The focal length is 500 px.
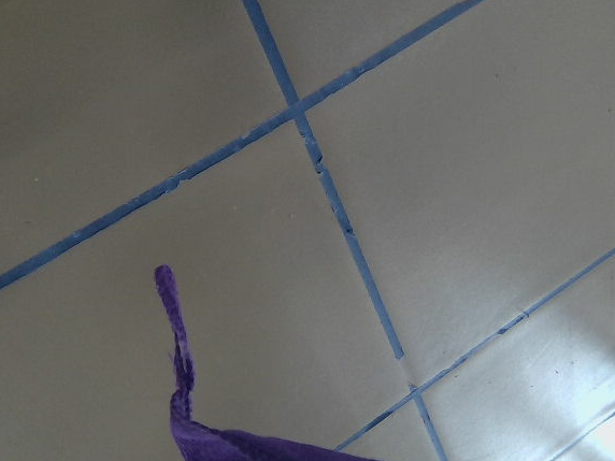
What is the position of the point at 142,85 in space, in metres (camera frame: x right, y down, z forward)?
(-0.109, -0.096, 0.329)

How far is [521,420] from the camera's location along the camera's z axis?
766 millimetres

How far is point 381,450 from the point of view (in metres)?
0.635

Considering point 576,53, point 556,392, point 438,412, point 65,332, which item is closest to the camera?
point 65,332

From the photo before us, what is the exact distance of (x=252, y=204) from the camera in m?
0.404

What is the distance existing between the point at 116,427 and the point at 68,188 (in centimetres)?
22.6

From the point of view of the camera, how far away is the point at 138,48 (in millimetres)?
319

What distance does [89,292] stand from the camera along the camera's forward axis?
1.224ft

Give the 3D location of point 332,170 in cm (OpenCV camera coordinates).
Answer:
(2.1, -5.1, 42.3)

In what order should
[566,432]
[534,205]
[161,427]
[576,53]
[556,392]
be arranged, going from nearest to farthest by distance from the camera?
[161,427] → [576,53] → [534,205] → [556,392] → [566,432]

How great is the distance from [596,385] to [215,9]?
83.4cm

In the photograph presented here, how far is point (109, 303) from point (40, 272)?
5.6 cm

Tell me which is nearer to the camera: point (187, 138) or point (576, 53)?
point (187, 138)

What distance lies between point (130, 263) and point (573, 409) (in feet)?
2.554

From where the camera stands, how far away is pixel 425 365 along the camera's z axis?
0.598m

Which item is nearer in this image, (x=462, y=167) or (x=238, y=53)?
(x=238, y=53)

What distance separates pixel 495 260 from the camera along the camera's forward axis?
1.875 feet

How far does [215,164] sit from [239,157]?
0.063 ft

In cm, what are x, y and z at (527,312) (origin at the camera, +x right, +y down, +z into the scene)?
(28.1, 10.5, 64.5)

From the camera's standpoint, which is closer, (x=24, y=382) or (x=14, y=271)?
(x=14, y=271)

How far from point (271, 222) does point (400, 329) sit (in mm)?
219

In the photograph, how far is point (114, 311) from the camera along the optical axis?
1.275 ft

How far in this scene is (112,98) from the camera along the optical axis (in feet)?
1.063
